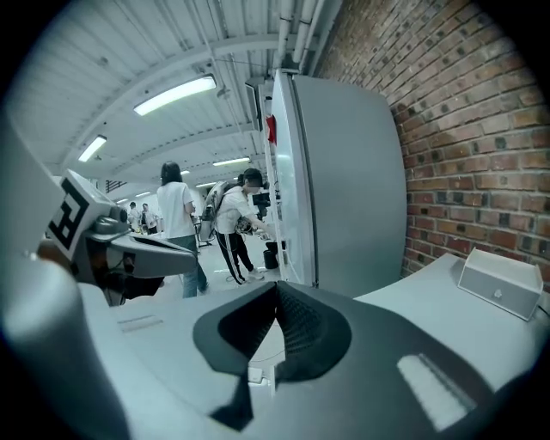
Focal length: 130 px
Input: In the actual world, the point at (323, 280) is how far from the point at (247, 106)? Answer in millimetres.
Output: 2965 millimetres
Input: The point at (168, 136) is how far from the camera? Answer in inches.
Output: 87 inches
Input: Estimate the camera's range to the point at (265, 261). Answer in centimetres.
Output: 193 centimetres
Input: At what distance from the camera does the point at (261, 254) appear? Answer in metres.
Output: 2.44 metres
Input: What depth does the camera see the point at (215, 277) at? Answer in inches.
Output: 68 inches
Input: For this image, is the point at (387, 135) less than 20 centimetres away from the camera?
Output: Nope
